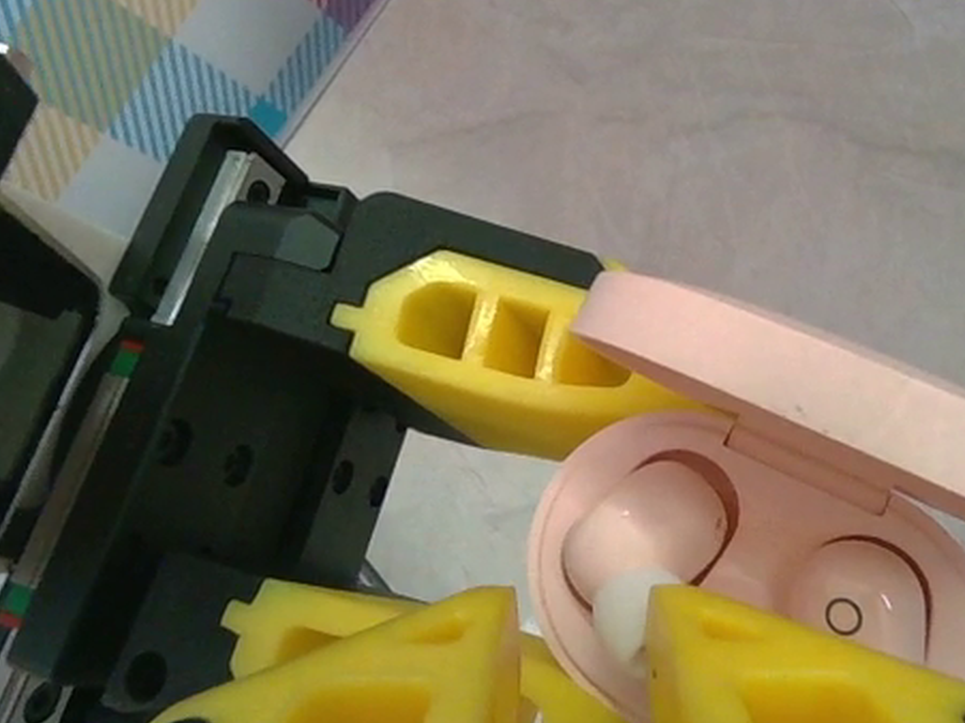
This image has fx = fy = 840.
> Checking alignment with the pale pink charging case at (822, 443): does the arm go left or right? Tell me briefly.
Right!
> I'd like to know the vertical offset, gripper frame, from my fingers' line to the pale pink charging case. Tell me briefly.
Around 2.8 cm up, I think.
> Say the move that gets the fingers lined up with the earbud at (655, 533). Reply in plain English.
0.9 cm to the right and 0.2 cm up in the tool frame.
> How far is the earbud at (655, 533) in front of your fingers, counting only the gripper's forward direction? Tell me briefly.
Around 1.4 cm forward.
